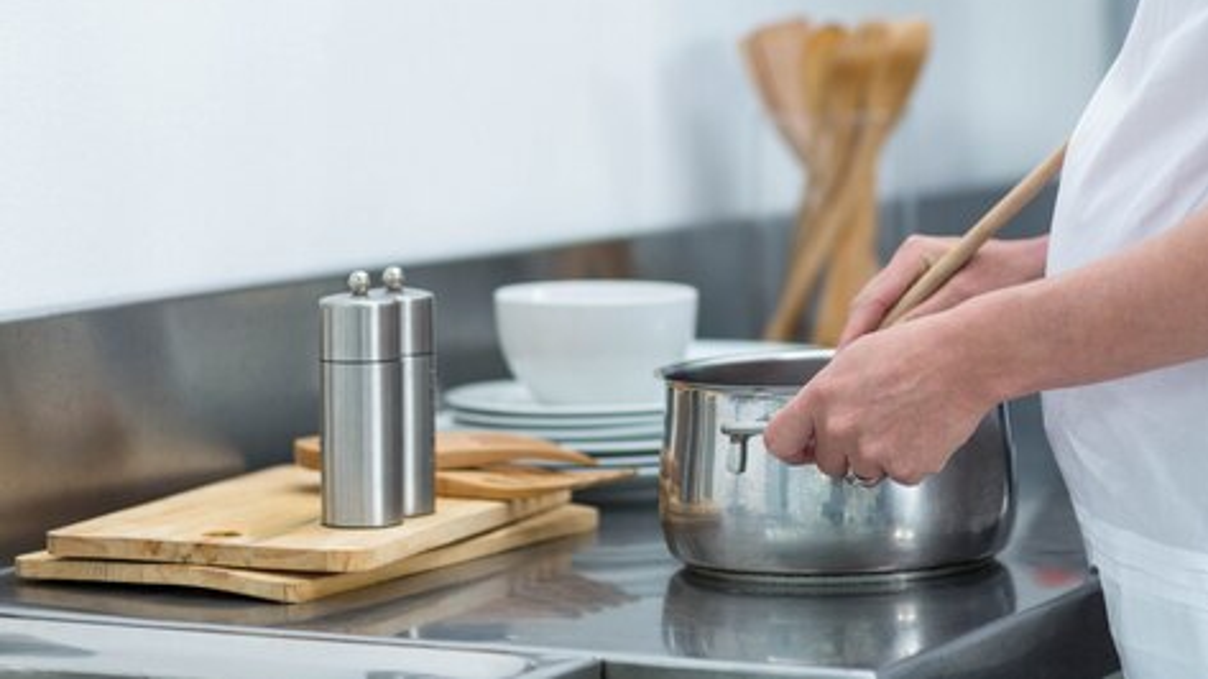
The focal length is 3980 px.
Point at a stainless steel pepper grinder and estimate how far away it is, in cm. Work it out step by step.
Location: (361, 409)
Edge pixels: (358, 274), (363, 527)
Apparent size = sqrt((363 - 358)**2 + (527 - 274)**2) = 253 px
True size ~ 14.2 cm
Distance from the camera = focal length * true size / apparent size = 3980 * 14.2 / 253 = 223.4 cm
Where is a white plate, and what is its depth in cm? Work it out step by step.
Location: (598, 412)
Edge pixels: (450, 404), (803, 348)
Apparent size = sqrt((803 - 450)**2 + (404 - 348)**2) = 357 px
True size ~ 23.2 cm
Distance from the camera = focal length * true size / apparent size = 3980 * 23.2 / 357 = 258.6 cm
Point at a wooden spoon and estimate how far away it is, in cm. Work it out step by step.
Location: (836, 195)
Edge pixels: (775, 335), (918, 24)
Apparent size = sqrt((918 - 775)**2 + (335 - 24)**2) = 342 px
True size ~ 25.8 cm
Distance from the camera = focal length * true size / apparent size = 3980 * 25.8 / 342 = 300.2 cm
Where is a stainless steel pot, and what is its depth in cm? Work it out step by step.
Location: (805, 501)
Edge pixels: (662, 453), (1010, 532)
Apparent size = sqrt((1010 - 662)**2 + (532 - 453)**2) = 357 px
True size ~ 19.3 cm
Distance from the camera = focal length * true size / apparent size = 3980 * 19.3 / 357 = 215.2 cm
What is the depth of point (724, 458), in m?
2.147
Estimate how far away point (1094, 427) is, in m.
2.010
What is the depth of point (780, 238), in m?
3.067
